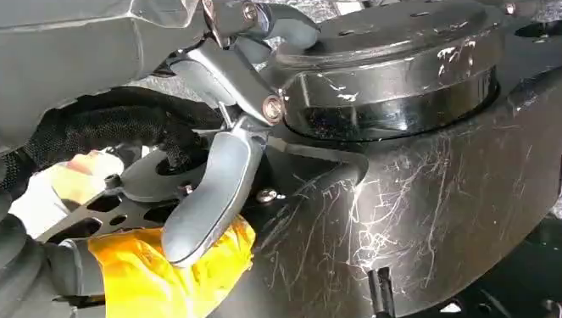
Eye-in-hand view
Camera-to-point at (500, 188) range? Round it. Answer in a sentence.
The camera is 18cm from the point at (500, 188).
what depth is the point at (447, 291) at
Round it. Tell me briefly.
Roughly 18cm.
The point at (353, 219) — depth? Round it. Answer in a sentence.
The camera is 15cm from the point at (353, 219).
